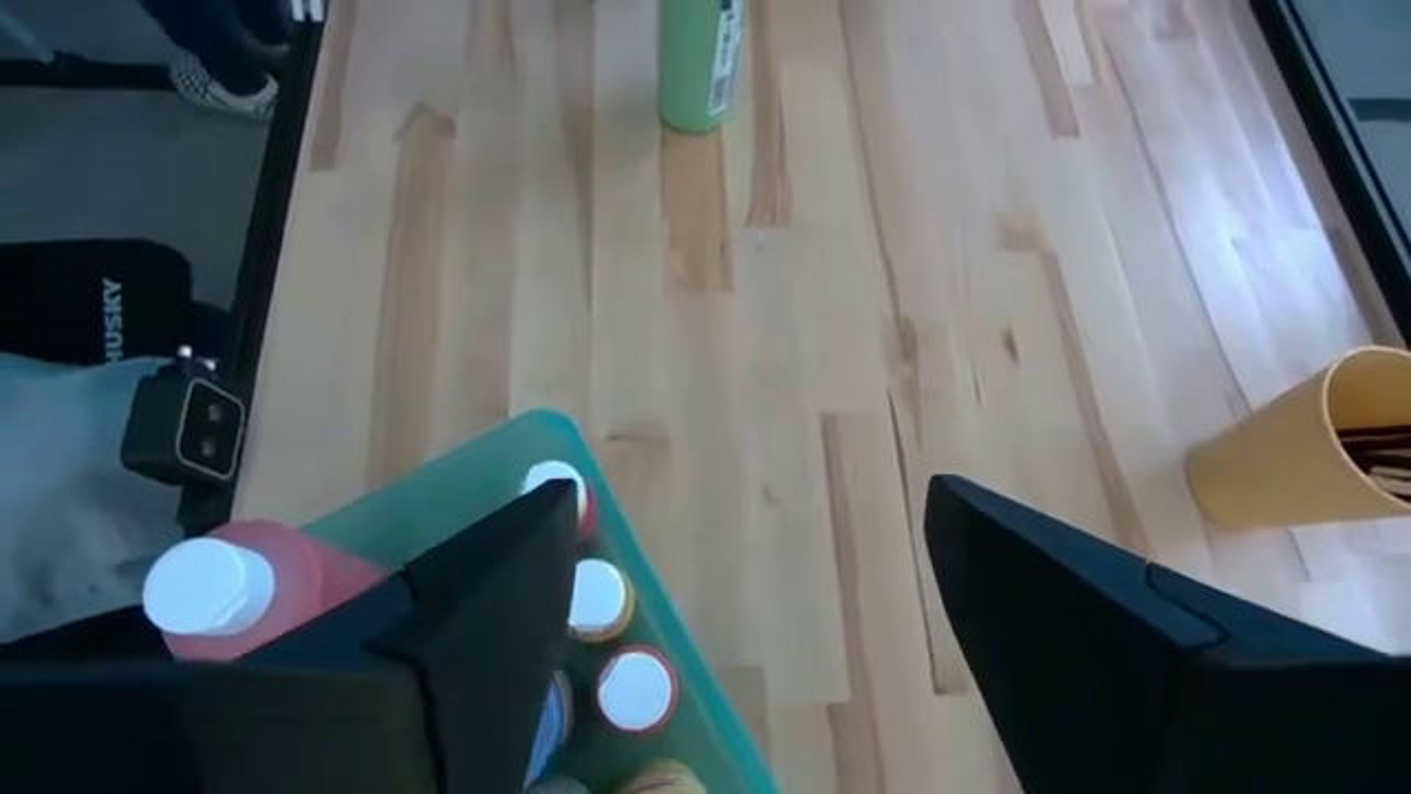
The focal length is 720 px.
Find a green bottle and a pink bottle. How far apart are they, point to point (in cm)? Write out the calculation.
Green bottle: pixel (697, 45), depth ≈ 43.0 cm
Pink bottle: pixel (243, 583), depth ≈ 20.9 cm
Offset in the image plane ≈ 29.5 cm
Depth offset = 43.0 - 20.9 = 22.1 cm
Straight-line distance = sqrt(offset in the image plane^2 + depth offset^2) = sqrt(29.5^2 + 22.1^2) = 36.9 cm
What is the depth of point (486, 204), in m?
0.455
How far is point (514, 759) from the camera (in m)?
0.080
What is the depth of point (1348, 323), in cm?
47.6
